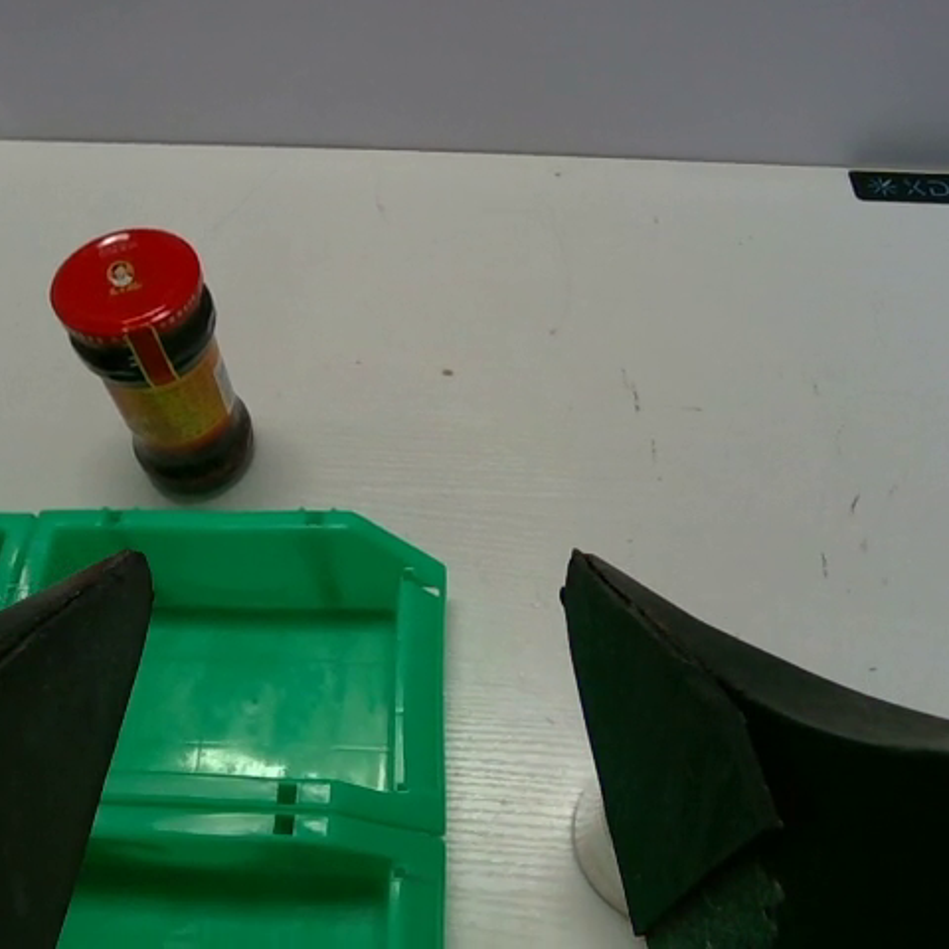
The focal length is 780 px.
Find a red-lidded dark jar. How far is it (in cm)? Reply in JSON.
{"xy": [131, 297], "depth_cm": 32.9}
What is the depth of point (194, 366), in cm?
35.7
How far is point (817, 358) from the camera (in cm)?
46.4
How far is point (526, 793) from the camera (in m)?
0.340
